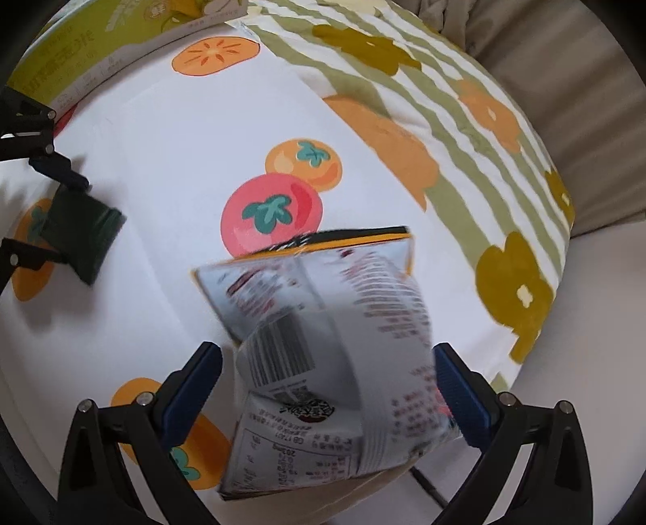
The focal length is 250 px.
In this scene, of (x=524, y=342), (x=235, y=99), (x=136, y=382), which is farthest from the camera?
(x=524, y=342)

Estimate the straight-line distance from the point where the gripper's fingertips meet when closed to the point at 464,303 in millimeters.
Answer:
92

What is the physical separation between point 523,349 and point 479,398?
1.436ft

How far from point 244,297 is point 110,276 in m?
0.086

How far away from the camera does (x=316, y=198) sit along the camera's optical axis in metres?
0.132

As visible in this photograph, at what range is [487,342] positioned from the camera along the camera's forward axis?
13.6 cm

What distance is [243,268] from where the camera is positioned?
10.7 cm

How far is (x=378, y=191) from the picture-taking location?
0.141 meters

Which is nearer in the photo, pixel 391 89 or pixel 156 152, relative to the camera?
pixel 156 152

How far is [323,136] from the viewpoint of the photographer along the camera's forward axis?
13.9 centimetres

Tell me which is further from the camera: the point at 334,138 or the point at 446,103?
the point at 446,103

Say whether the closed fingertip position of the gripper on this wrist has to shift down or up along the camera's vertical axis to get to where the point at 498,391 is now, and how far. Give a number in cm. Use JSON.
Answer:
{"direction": "down", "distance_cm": 16.6}

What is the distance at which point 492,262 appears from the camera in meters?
0.365

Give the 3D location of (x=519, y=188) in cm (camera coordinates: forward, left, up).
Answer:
(43.2, -47.1, 20.6)

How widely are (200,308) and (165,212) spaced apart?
5.7 centimetres

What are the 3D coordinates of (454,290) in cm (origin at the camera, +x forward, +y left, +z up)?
(14.0, -8.1, -1.0)

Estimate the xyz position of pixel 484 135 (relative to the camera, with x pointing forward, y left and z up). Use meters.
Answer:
(0.437, -0.387, 0.335)

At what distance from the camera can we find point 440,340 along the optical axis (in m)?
0.133

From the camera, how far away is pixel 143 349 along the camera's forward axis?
0.101 metres

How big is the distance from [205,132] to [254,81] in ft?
0.190

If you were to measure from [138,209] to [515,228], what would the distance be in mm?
583

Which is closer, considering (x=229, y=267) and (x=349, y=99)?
(x=229, y=267)

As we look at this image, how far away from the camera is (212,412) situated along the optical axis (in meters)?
0.104

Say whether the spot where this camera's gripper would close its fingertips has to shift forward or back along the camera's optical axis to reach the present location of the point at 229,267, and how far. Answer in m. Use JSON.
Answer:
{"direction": "back", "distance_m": 0.020}

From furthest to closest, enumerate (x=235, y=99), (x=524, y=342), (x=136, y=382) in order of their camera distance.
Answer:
(x=524, y=342) > (x=235, y=99) > (x=136, y=382)

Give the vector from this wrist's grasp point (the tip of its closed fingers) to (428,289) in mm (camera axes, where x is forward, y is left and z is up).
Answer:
(7, -60, 27)

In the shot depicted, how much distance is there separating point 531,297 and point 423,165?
34.1 centimetres
